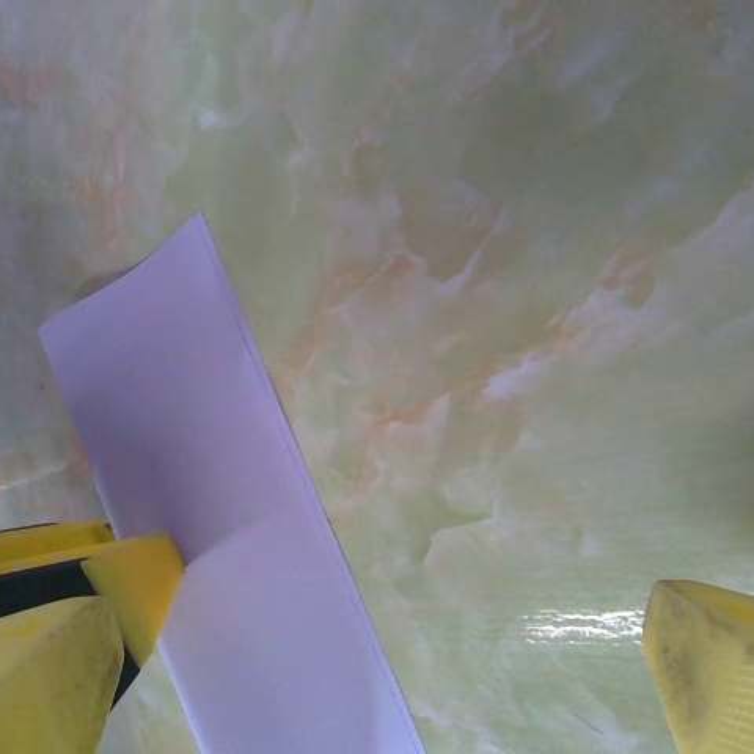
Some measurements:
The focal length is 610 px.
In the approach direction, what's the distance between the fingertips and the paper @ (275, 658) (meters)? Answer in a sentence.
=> The along-axis distance from the fingertips to the paper @ (275, 658) works out to 0.079 m.
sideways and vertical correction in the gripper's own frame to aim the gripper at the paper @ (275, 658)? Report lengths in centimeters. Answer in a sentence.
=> The sideways and vertical offset from the gripper's axis to the paper @ (275, 658) is 3.4 cm to the left and 10.2 cm down.
